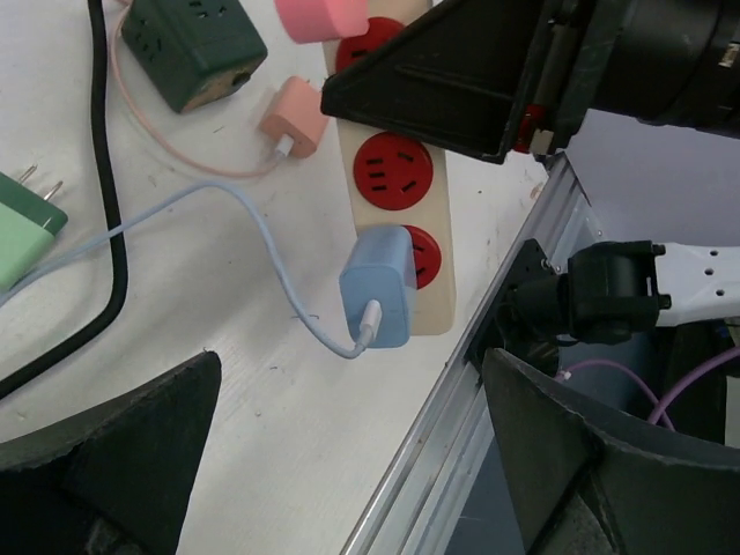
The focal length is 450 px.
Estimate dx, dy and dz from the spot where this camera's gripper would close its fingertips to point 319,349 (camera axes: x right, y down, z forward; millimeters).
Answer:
(-35, 26, 185)

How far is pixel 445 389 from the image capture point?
41.4cm

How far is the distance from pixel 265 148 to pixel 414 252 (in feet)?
0.57

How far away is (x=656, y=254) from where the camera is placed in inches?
15.05

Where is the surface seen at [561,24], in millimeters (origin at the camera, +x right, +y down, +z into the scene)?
(63, -87, 152)

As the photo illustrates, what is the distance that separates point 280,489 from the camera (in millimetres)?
294

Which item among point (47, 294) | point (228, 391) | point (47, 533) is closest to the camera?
point (47, 533)

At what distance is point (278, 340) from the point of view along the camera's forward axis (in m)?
0.31

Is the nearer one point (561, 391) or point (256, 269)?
point (561, 391)

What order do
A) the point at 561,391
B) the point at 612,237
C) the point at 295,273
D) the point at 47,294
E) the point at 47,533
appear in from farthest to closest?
1. the point at 612,237
2. the point at 295,273
3. the point at 47,294
4. the point at 561,391
5. the point at 47,533

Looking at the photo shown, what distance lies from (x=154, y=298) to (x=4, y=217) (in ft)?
0.27

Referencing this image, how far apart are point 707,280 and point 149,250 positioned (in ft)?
1.36

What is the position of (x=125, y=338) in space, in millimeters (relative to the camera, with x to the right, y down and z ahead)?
(-141, 32, 250)

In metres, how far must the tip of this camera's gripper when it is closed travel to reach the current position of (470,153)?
0.09

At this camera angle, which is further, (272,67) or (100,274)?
(272,67)

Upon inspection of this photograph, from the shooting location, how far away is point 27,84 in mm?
240

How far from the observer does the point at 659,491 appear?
61 millimetres

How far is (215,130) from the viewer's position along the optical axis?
0.31m

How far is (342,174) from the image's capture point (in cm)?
37.9

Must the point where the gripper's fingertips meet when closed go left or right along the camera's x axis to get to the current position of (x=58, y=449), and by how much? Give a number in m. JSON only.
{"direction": "left", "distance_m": 0.045}

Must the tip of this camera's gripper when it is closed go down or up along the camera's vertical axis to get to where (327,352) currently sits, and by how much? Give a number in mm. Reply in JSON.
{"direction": "down", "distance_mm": 29}

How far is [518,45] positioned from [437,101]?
0.03m

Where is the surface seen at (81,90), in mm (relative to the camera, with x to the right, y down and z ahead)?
(-171, -110, 257)

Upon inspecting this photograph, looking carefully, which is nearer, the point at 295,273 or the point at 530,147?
the point at 530,147

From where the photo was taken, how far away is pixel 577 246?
0.65m

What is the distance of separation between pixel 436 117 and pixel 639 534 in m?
0.15

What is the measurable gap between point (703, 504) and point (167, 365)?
26.5 cm
